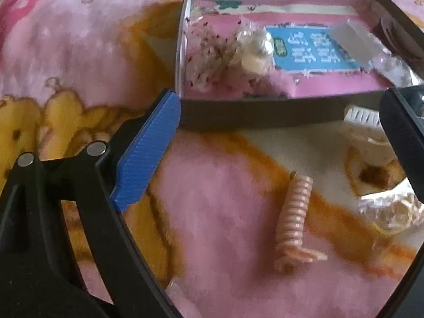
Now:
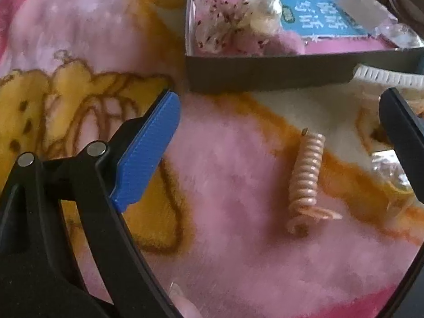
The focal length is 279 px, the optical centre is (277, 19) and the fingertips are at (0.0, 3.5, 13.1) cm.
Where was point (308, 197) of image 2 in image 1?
[295, 239]
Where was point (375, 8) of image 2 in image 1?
[369, 41]
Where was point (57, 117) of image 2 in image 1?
[50, 150]
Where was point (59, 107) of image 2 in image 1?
[51, 140]
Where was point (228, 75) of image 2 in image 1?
[218, 112]
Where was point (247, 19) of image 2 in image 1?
[238, 56]
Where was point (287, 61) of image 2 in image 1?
[278, 104]
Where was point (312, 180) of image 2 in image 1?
[299, 222]
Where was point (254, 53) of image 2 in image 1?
[245, 92]
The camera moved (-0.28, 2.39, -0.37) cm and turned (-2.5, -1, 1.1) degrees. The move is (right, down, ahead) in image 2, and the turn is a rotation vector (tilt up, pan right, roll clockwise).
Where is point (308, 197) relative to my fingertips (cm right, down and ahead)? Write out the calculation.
In image 1: (295, 239)
Lens distortion: too large to triangulate
Estimated depth ≈ 14.5 cm
Right of the camera ≈ 1.9 cm
Down from the camera ≈ 10.9 cm
From the fingertips = (right, down, depth) - fingertips = (1.9, 10.9, 14.5) - (0.0, 3.5, 13.1) = (1.9, 7.4, 1.4) cm
If I closed now, would that point be between the fingertips? no
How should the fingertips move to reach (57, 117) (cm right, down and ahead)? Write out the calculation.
In image 1: (50, 150)
Lens distortion: too large to triangulate
Estimated depth ≈ 15.6 cm
Right of the camera ≈ -17.1 cm
Down from the camera ≈ 7.7 cm
From the fingertips = (right, down, depth) - fingertips = (-17.1, 7.7, 15.6) - (0.0, 3.5, 13.1) = (-17.1, 4.2, 2.5) cm
If I closed now, would that point be between the fingertips? no
